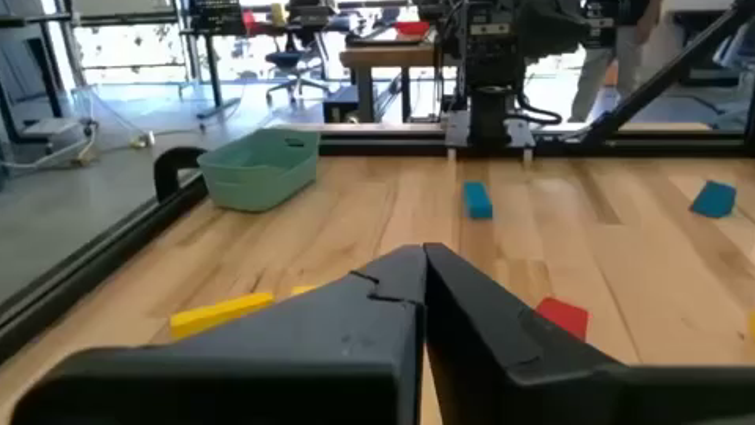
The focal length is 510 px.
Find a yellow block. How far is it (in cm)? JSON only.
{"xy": [183, 320], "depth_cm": 36.9}
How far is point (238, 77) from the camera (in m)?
4.61
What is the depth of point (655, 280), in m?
0.43
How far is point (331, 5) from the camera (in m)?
4.00
